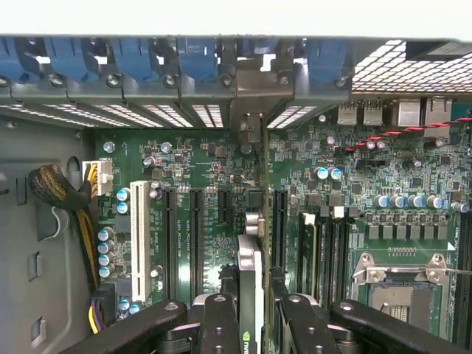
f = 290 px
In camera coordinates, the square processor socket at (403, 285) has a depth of 21.9 cm.
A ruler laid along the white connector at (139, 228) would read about 8.6 cm.
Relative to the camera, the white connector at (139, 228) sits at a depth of 20.3 cm.
